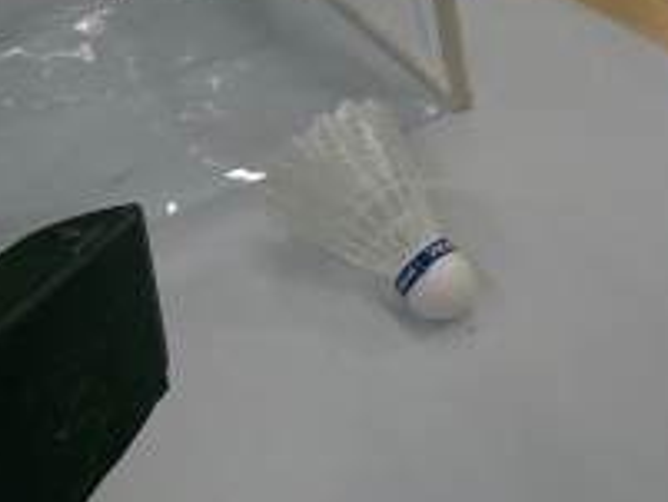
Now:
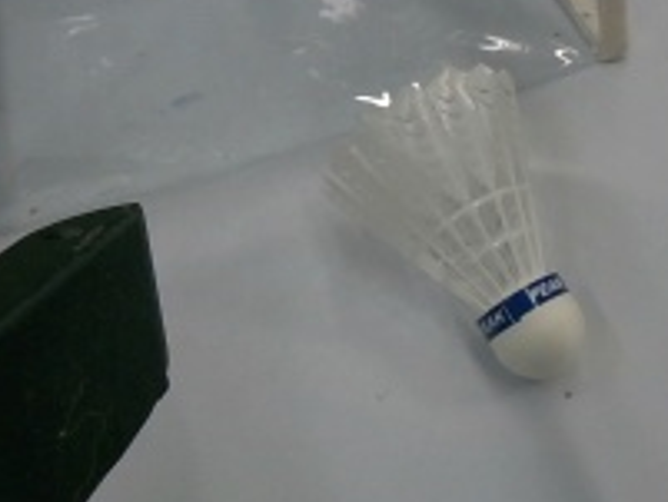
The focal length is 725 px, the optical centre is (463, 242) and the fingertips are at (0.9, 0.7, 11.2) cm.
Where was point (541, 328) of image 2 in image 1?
[442, 277]
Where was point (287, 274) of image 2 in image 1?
[234, 285]
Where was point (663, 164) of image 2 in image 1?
[514, 172]
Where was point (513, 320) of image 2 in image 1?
[421, 273]
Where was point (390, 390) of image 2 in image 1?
[335, 350]
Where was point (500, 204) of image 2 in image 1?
[399, 192]
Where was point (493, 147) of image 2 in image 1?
[387, 153]
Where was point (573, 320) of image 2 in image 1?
[465, 272]
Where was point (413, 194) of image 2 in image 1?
[334, 191]
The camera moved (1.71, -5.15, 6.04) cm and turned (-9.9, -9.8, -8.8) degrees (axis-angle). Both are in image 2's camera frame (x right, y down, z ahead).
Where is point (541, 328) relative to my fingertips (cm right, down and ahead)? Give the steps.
Match in image 1: (442, 277)
Lens distortion: small
Corrected for the turn = (442, 277) rotated by (9.9, 9.8, 8.8) degrees = (571, 157)
Shift in y = 157 - 328 = -171 px
Pixels from centre = 157 - 242 = -85 px
Depth = (focal length * move down - pixels from centre * move ahead) / shift = (725 * (-5.15) - (-85) * 6.04) / (-171) = (-3733.75 - (-513.4)) / (-171) = -3220.35 / (-171) = 18.8 cm
Right of the camera = (x - centre x) * depth / focal length = (541 - 463) * 18.8 / 725 = 2.0 cm
Down from the camera = (y - centre y) * depth / focal length = (328 - 242) * 18.8 / 725 = 2.2 cm
From the fingertips = (right, down, depth) - fingertips = (2.0, 2.2, 18.8) - (0.9, 0.7, 11.2) = (1.1, 1.5, 7.6) cm
Between the fingers? no
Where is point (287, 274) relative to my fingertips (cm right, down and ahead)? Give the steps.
Match in image 1: (234, 285)
Lens distortion: small
Corrected for the turn = (234, 285) rotated by (9.9, 9.8, 8.8) degrees = (369, 135)
Shift in y = 135 - 274 = -139 px
Pixels from centre = 135 - 242 = -107 px
Depth = (focal length * move down - pixels from centre * move ahead) / shift = (725 * (-5.15) - (-107) * 6.04) / (-139) = (-3733.75 - (-646.28)) / (-139) = -3087.47 / (-139) = 22.2 cm
Right of the camera = (x - centre x) * depth / focal length = (287 - 463) * 22.2 / 725 = -5.4 cm
Down from the camera = (y - centre y) * depth / focal length = (274 - 242) * 22.2 / 725 = 1.0 cm
From the fingertips = (right, down, depth) - fingertips = (-5.4, 1.0, 22.2) - (0.9, 0.7, 11.2) = (-6.3, 0.3, 11.0) cm
Between the fingers? no
